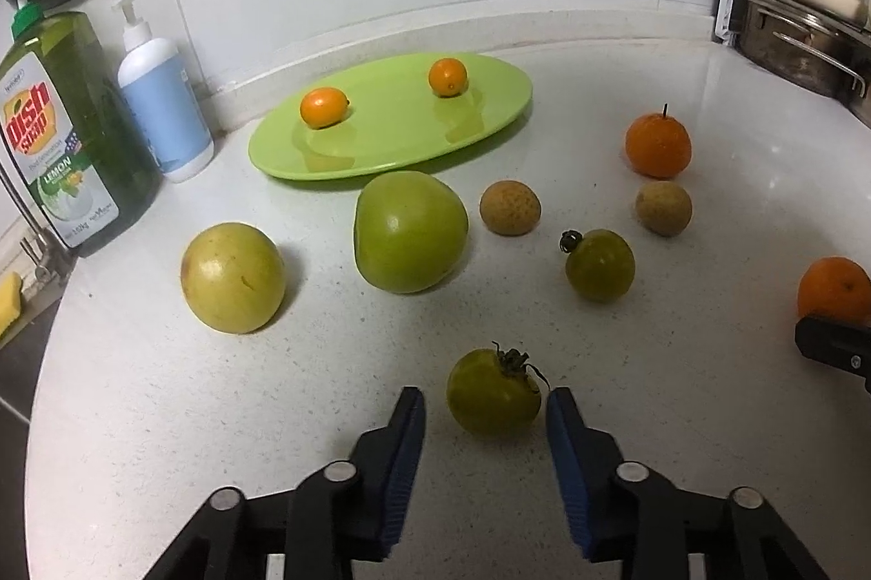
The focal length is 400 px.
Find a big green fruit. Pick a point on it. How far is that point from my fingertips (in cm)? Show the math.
Where the fingertips would meet: pixel (484, 400), depth ≈ 13.1 cm
Big green fruit: pixel (410, 231), depth ≈ 14.1 cm
Ahead = object depth - fingertip depth = 14.1 - 13.1 = 1.0 cm
Right of the fingertips ≈ -2.7 cm
Down from the fingertips ≈ -5.9 cm
Total distance = sqrt(ahead^2 + right^2 + down^2) = sqrt(1.0^2 + (-2.7)^2 + (-5.9)^2) = 6.6 cm
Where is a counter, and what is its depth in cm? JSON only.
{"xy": [716, 272], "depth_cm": 16.9}
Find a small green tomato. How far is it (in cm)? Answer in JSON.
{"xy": [487, 398], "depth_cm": 11.4}
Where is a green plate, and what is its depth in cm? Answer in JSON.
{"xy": [490, 118], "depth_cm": 24.1}
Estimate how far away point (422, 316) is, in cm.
16.4
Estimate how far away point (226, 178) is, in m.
0.262
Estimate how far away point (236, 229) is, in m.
0.143
